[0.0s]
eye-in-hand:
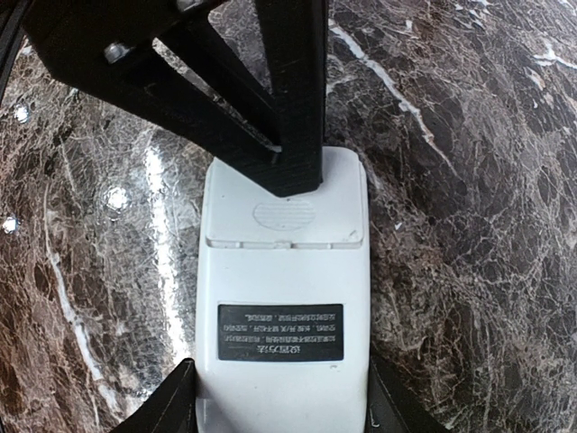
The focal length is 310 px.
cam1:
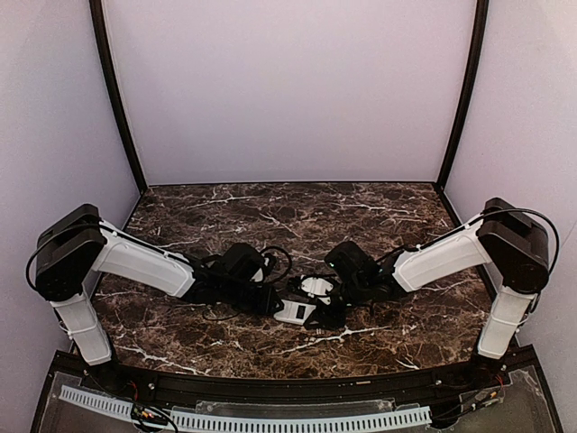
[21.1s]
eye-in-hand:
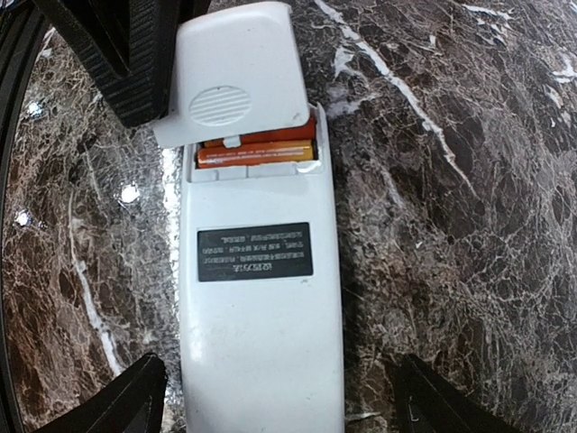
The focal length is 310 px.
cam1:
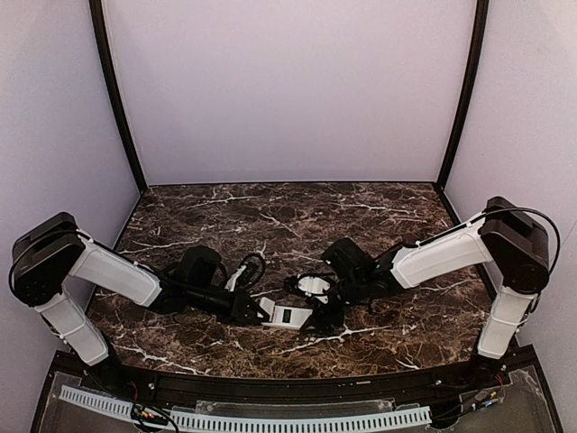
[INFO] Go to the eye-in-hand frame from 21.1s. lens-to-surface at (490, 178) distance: 4.5 in
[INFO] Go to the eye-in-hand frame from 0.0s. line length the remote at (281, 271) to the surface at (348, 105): 3.0 in
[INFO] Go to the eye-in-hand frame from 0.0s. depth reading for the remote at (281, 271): 3.5 in
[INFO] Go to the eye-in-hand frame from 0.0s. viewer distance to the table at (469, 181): 4.4 in
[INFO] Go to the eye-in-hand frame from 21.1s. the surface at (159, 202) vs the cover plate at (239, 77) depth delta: 1.9 in
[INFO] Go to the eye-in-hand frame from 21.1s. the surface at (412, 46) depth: 5.2 in
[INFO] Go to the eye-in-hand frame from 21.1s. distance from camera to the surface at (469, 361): 3.8 in
